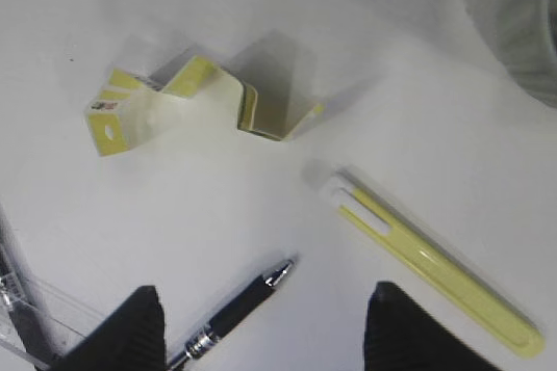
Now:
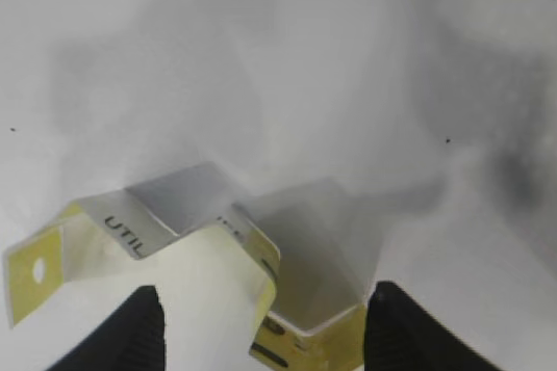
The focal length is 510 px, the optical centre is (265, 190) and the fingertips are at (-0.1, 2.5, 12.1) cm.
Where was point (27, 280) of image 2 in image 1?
[102, 131]
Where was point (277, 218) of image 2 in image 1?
[249, 67]
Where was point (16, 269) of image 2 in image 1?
[94, 125]
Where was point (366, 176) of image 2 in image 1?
[294, 21]
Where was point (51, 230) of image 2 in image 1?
[110, 109]
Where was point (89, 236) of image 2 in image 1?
[135, 115]
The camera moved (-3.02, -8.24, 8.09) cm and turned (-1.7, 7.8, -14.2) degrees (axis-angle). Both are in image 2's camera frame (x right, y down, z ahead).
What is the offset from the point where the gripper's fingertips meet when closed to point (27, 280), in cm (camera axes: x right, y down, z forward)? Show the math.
Same point in image 1: (102, 131)
Lens distortion: small
Corrected for the turn = (102, 131) rotated by (1.7, -7.8, 14.2) degrees = (44, 63)
Parallax in y = 63 - 280 = -217 px
Pixels from centre = 63 - 190 = -127 px
Depth = (focal length * move down - pixels from centre * move ahead) / parallax = (510 * (-8.24) - (-127) * 8.09) / (-217) = (-4202.4 - (-1027.43)) / (-217) = -3174.97 / (-217) = 14.6 cm
Right of the camera = (x - centre x) * depth / focal length = (27 - 265) * 14.6 / 510 = -6.8 cm
Down from the camera = (y - centre y) * depth / focal length = (280 - 190) * 14.6 / 510 = 2.6 cm
Offset = (right, down, depth) - fingertips = (-6.8, 2.6, 14.6) - (-0.1, 2.5, 12.1) = (-6.7, 0.1, 2.5) cm
If I closed now, would that point be between the fingertips? no
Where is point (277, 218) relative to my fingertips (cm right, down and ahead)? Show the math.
Same point in image 1: (249, 67)
Lens distortion: small
Corrected for the turn = (249, 67) rotated by (1.7, -7.8, 14.2) degrees = (212, 41)
Parallax in y = 41 - 218 = -177 px
Pixels from centre = 41 - 190 = -149 px
Depth = (focal length * move down - pixels from centre * move ahead) / parallax = (510 * (-8.24) - (-149) * 8.09) / (-177) = (-4202.4 - (-1205.41)) / (-177) = -2996.99 / (-177) = 16.9 cm
Right of the camera = (x - centre x) * depth / focal length = (277 - 265) * 16.9 / 510 = 0.4 cm
Down from the camera = (y - centre y) * depth / focal length = (218 - 190) * 16.9 / 510 = 0.9 cm
Offset = (right, down, depth) - fingertips = (0.4, 0.9, 16.9) - (-0.1, 2.5, 12.1) = (0.5, -1.6, 4.8) cm
If I closed now, would that point be between the fingertips? no
